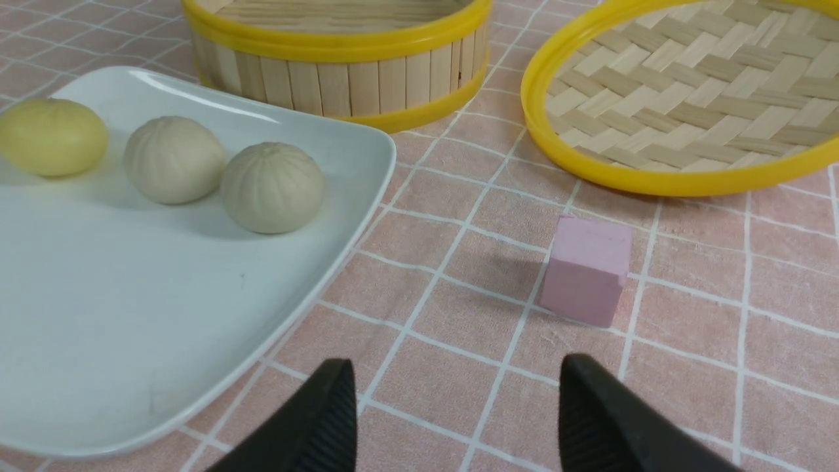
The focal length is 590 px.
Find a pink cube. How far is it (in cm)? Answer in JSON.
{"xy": [586, 273], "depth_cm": 26.7}
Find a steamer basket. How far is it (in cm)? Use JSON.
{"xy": [374, 63], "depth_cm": 37.0}
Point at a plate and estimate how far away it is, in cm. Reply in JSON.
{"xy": [153, 295], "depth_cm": 28.7}
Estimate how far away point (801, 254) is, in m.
0.326
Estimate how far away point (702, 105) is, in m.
0.397
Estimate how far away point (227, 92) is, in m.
0.410
